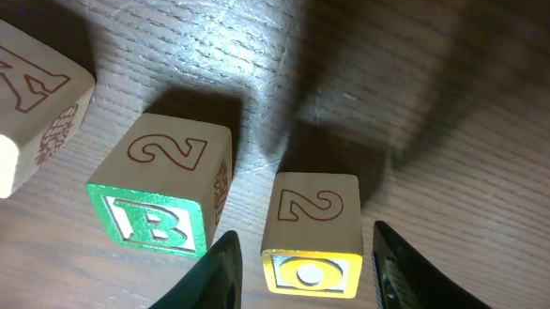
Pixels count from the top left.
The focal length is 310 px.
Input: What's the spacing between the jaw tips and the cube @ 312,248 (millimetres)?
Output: approximately 14 mm
